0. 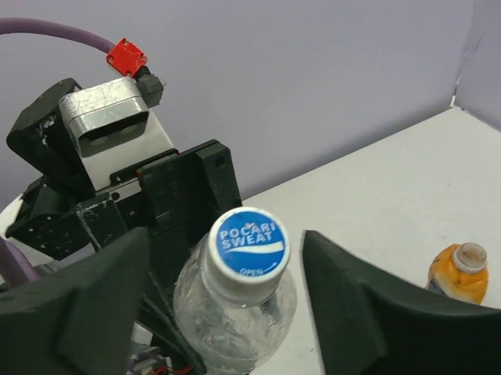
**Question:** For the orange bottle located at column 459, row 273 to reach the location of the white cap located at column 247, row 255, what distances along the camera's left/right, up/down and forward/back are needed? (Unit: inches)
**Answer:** left by 9.9 / up by 2.8 / back by 10.6

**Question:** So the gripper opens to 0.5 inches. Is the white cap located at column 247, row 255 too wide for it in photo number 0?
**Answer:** yes

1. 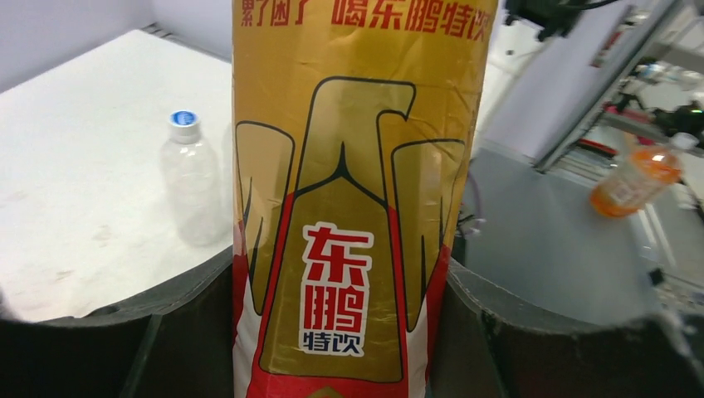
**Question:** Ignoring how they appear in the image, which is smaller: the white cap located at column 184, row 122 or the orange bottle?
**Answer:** white cap

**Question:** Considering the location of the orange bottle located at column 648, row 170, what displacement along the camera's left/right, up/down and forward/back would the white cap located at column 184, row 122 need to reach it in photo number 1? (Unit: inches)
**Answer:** right by 29.7 / down by 0.8 / forward by 12.3

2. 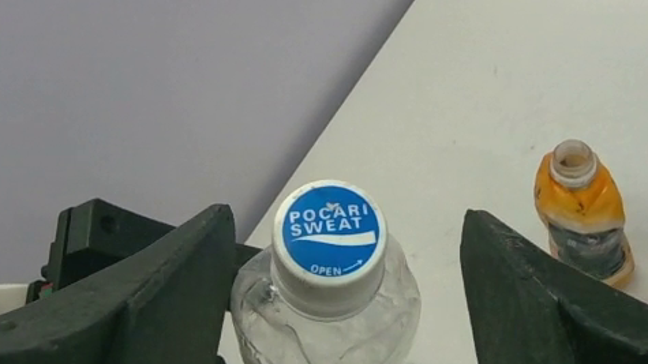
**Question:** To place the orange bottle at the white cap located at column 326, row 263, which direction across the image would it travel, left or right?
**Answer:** left

